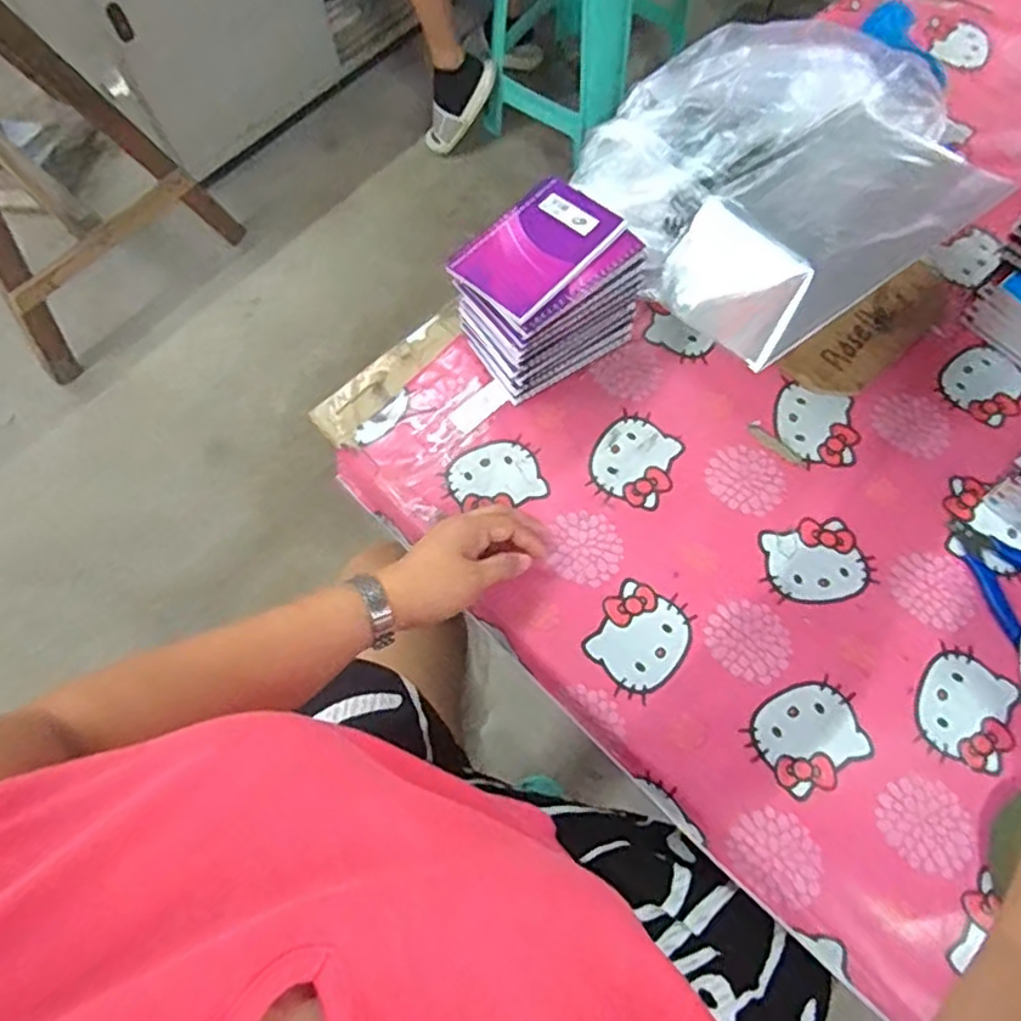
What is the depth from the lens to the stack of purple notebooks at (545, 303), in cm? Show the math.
Edges: (472, 349), (625, 222)
Physical span parallel to the image plane ≈ 17.5 cm
Apparent span = √((625 − 472)² + (349 − 222)²) = 199 px
Focal length ≈ 720 px
Distance from the camera = focal length × physical span ÷ apparent span = 720 × 17.5 ÷ 199 = 63.3 cm
